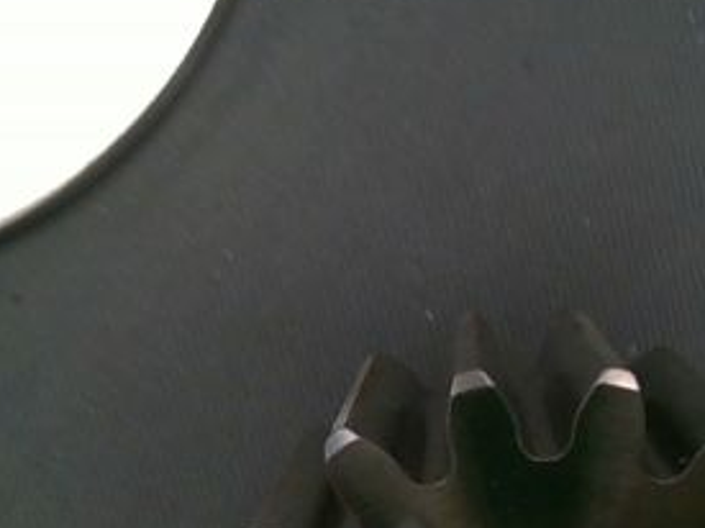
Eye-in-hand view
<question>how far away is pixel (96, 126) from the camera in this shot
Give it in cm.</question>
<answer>13.5 cm</answer>
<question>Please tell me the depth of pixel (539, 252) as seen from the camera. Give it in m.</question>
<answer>0.144 m</answer>
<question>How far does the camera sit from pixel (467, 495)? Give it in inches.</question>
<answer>2.7 in</answer>
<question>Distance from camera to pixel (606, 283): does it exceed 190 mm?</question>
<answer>nope</answer>
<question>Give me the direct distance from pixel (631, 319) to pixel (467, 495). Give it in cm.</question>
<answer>8.5 cm</answer>
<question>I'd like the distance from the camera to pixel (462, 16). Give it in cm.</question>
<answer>14.2 cm</answer>
